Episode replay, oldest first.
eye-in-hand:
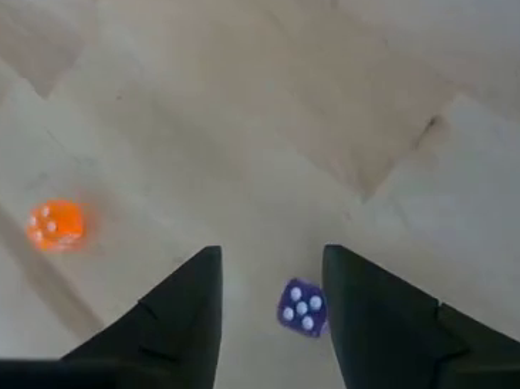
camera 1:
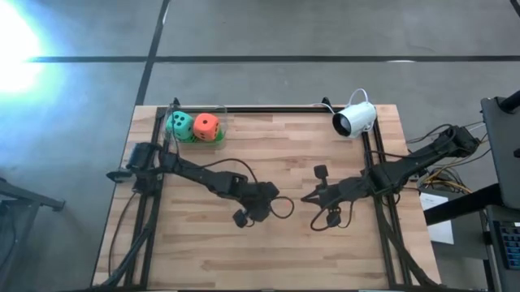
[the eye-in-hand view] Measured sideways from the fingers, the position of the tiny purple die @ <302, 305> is 1 centimeter to the right.
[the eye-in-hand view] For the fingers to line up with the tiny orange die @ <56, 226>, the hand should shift 7 centimeters to the left.
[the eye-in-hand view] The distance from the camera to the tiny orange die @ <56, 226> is 16 centimeters.
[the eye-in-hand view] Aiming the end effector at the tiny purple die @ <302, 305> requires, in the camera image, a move down.
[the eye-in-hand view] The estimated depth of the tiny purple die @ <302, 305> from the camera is 14 centimeters.
